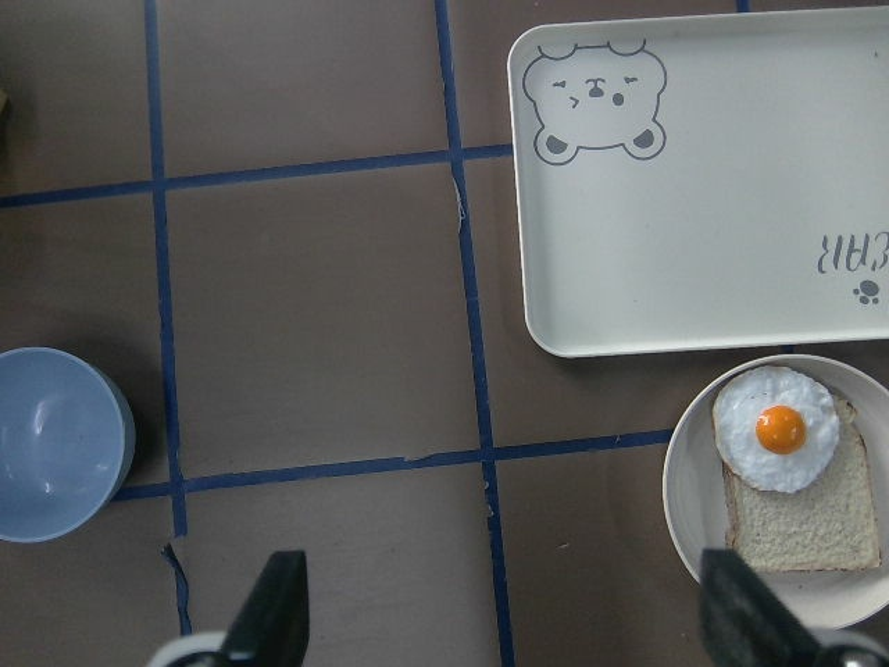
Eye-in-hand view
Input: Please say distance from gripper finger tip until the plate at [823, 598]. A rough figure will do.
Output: 43 cm
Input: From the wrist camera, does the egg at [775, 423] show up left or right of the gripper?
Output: right
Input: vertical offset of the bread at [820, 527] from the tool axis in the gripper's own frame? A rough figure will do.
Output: down: 11 cm
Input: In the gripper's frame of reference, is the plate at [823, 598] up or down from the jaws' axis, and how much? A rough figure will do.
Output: down: 17 cm
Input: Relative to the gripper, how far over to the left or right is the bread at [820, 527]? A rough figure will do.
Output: right: 26 cm
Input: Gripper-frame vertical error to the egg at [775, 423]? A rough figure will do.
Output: down: 4 cm
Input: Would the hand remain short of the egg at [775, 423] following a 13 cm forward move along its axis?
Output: yep
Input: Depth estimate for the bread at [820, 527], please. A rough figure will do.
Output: 47 cm
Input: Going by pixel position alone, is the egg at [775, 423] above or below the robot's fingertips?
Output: above
